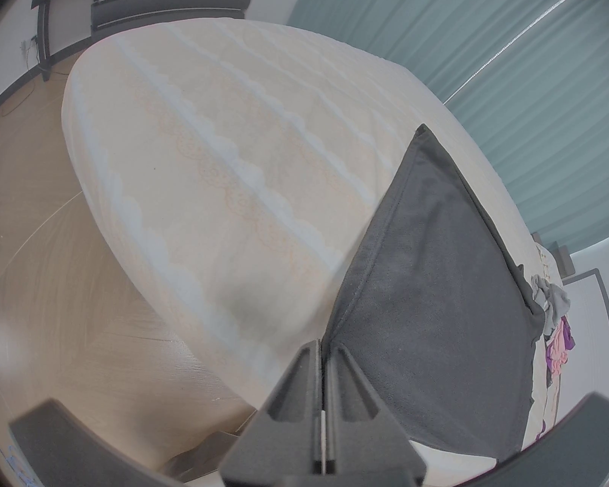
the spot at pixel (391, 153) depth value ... 22.5 cm.
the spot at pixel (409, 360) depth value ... 12.1 cm.
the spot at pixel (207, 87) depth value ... 14.6 cm.
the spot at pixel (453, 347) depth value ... 14.4 cm.
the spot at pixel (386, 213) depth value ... 16.7 cm.
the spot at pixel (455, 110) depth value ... 98.5 cm.
